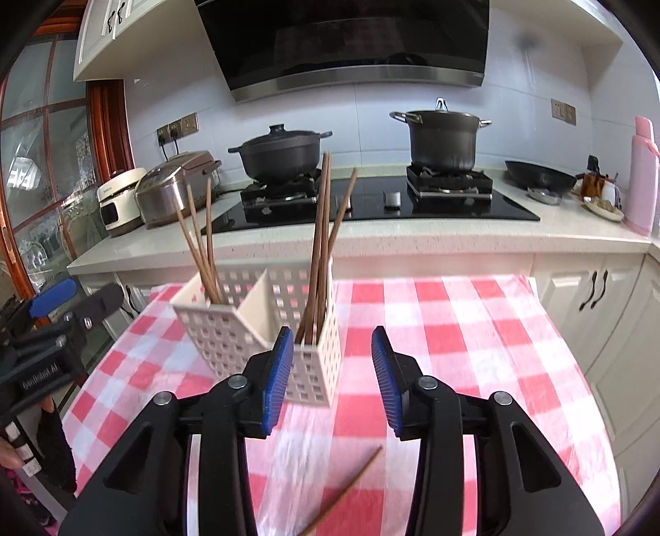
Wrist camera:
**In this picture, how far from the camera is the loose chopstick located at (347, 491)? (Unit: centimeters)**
Around 17.0 cm

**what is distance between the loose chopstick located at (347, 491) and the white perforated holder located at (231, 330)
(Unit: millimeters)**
Around 186 mm

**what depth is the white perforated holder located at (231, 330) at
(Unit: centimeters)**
Around 20.9 cm

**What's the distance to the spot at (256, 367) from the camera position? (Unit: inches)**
Around 3.4 in

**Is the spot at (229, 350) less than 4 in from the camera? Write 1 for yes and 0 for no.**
0

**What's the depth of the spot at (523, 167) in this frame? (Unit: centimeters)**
Around 65.3 cm

